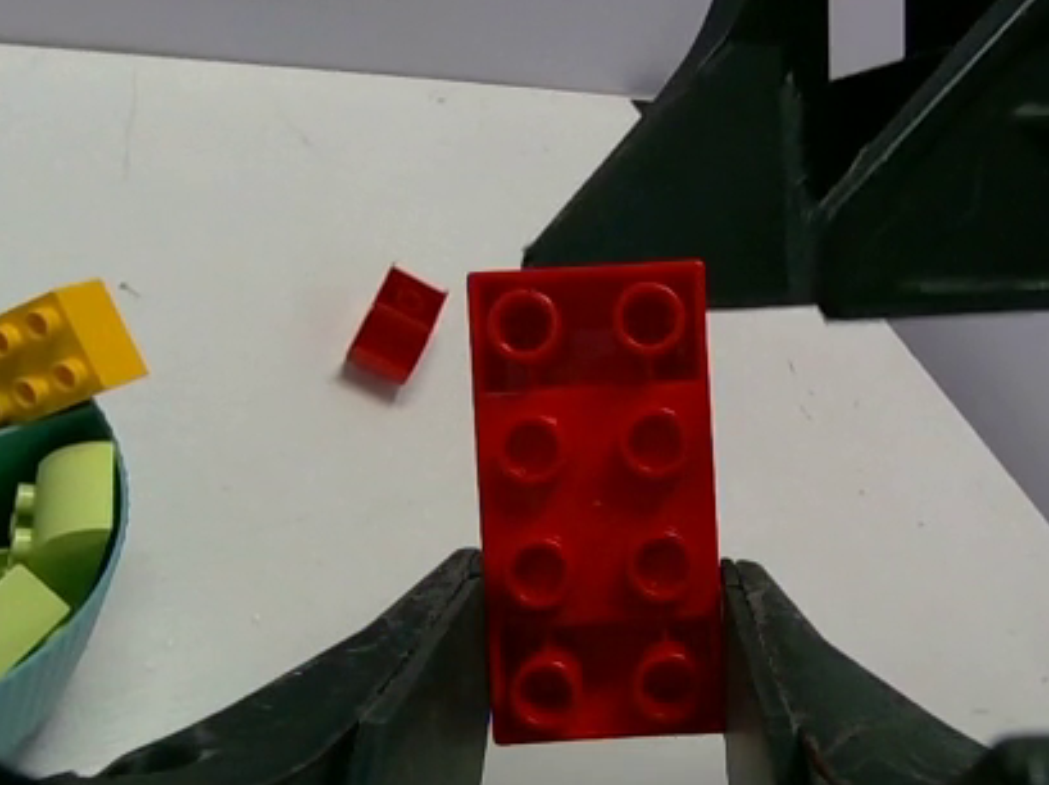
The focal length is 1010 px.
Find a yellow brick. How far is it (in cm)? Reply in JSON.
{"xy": [34, 360], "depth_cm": 29.0}
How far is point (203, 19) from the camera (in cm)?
57.8
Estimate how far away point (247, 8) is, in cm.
58.7
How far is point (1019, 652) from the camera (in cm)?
66.6
